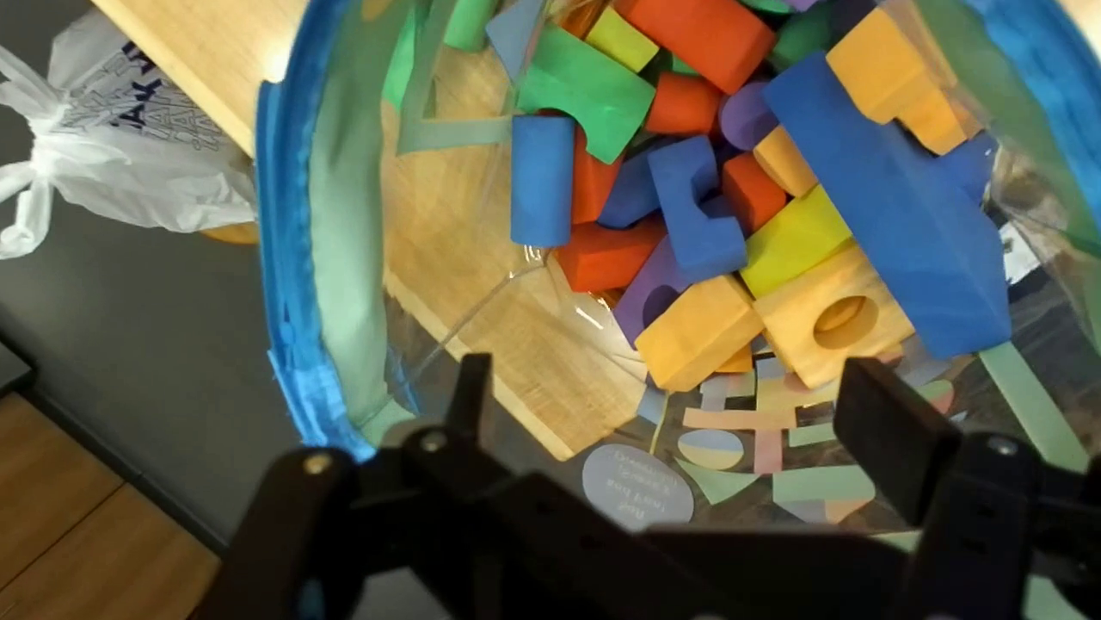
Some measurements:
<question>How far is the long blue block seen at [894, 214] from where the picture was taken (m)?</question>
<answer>0.307 meters or so.</answer>
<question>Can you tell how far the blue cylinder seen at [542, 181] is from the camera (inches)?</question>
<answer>Approximately 15.0 inches.</answer>
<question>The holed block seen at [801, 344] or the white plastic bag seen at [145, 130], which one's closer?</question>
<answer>It looks like the holed block is nearer.</answer>
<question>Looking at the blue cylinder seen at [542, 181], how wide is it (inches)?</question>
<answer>About 1.5 inches across.</answer>
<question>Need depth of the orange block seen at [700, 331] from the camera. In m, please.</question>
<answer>0.389 meters from the camera.</answer>
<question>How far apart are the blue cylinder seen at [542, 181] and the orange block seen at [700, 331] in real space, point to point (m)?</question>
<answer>Estimated: 0.133 meters.</answer>
